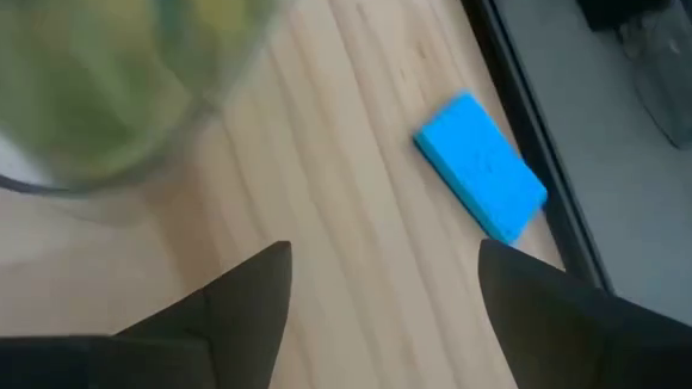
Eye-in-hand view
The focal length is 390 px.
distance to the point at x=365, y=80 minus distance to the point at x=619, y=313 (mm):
205
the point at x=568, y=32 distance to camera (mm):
1888
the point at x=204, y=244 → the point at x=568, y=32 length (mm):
2225
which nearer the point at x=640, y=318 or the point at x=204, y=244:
point at x=640, y=318
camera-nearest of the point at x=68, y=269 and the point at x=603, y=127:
point at x=68, y=269
